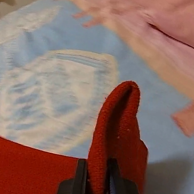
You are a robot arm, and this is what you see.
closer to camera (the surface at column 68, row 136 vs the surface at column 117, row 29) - The surface at column 68, row 136
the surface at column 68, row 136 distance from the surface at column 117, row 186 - 23.8 centimetres
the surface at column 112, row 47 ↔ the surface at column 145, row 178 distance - 33.4 centimetres
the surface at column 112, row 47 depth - 46.3 centimetres
